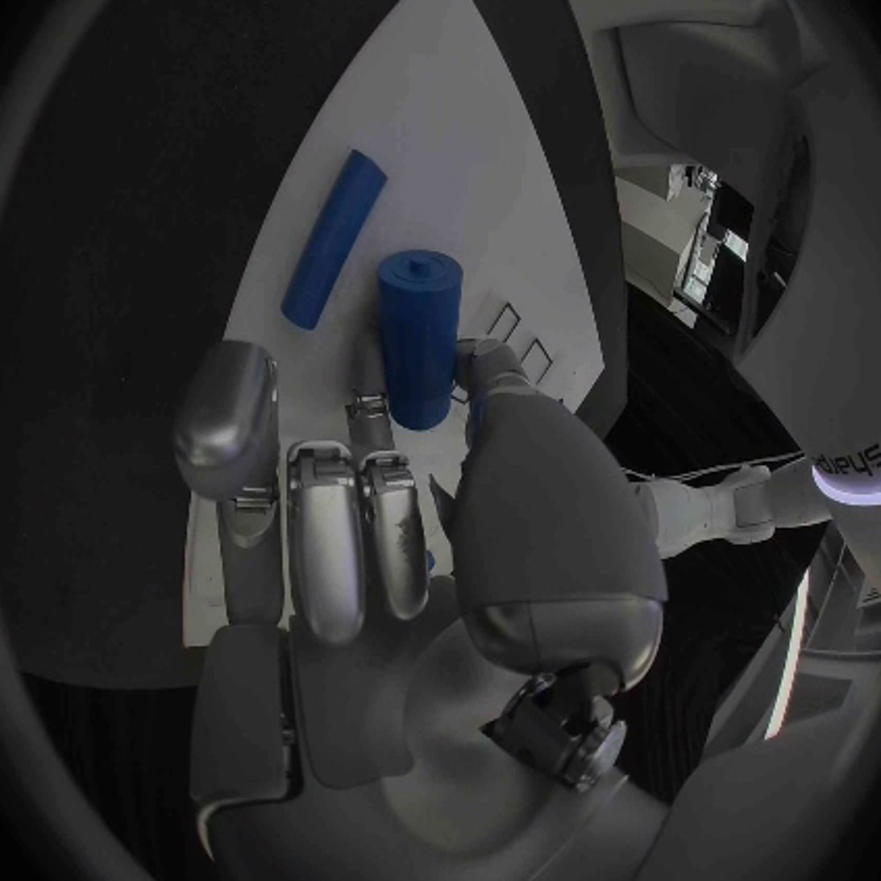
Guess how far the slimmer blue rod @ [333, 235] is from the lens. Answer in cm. Its depth is about 7.7 cm.
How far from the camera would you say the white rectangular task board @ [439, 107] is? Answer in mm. Looks like 82 mm.
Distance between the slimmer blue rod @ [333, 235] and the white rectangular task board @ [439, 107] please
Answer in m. That's roughly 0.060 m.
